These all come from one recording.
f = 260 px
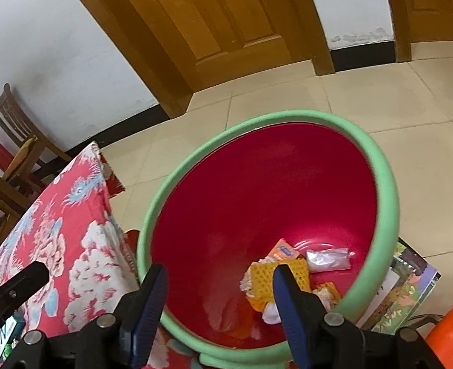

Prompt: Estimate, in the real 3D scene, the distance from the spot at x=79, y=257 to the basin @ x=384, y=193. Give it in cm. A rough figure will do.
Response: Roughly 30 centimeters

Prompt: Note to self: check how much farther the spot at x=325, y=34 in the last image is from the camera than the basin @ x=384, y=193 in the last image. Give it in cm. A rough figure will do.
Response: Roughly 86 centimeters

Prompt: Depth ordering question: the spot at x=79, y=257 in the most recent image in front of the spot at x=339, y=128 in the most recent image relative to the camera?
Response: No

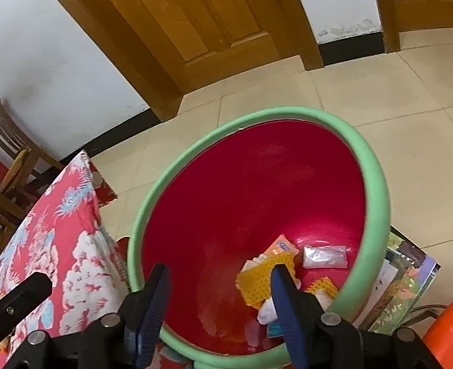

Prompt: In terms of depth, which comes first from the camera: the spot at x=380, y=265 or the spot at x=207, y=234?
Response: The spot at x=380, y=265

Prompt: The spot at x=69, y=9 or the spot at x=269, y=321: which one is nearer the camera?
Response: The spot at x=269, y=321

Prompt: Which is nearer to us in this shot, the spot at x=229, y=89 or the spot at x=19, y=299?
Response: The spot at x=19, y=299

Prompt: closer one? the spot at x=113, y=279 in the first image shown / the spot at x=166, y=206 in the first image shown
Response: The spot at x=113, y=279 in the first image shown

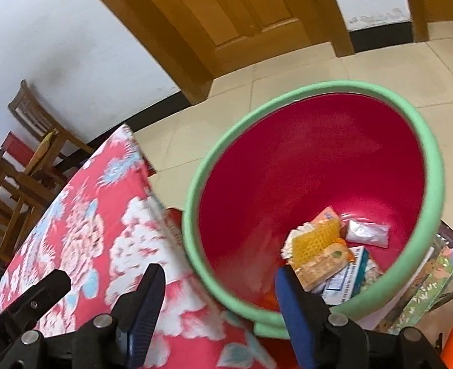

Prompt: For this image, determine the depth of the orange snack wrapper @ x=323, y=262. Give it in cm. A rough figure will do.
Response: Roughly 32 centimeters

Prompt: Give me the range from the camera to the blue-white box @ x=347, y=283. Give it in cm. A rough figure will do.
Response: Roughly 30 centimeters

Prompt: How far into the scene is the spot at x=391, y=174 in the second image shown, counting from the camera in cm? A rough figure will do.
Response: Roughly 70 centimeters

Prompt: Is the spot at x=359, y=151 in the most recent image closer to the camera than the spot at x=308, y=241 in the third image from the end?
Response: Yes

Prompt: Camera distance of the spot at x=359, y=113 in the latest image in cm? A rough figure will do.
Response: Roughly 25 centimeters

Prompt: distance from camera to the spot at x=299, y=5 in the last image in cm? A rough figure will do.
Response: Roughly 111 centimeters

